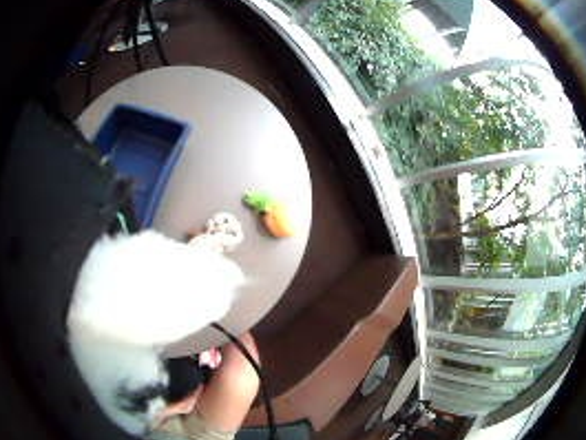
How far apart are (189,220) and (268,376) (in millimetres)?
745

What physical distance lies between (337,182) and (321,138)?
16.32 inches

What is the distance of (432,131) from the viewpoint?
88.0cm

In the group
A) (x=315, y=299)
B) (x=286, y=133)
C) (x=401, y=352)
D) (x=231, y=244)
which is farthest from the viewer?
(x=401, y=352)

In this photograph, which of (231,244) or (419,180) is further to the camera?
(419,180)

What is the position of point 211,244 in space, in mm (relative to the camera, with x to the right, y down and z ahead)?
(-180, 52, 344)

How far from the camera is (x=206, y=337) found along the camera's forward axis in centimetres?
35.7

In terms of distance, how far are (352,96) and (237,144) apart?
1.265 meters

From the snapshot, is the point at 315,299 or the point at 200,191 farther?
the point at 315,299

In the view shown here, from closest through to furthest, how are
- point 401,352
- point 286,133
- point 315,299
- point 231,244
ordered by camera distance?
point 231,244 → point 286,133 → point 315,299 → point 401,352

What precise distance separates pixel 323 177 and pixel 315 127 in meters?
0.483

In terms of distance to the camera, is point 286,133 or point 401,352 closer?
point 286,133

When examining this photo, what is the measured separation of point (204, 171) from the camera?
41.7cm

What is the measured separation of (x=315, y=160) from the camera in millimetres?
1288

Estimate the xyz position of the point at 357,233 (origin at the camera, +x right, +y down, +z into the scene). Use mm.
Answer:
(556, 113, 1385)

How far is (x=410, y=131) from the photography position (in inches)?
39.88

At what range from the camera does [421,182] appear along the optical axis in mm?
1139

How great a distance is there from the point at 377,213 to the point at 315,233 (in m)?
0.559

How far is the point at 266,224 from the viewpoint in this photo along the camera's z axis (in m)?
0.473

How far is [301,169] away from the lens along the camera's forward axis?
58.5 centimetres

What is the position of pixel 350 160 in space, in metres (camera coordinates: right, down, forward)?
(0.451, -0.478, 1.240)

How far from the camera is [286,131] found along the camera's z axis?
0.568 m

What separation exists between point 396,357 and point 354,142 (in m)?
2.748
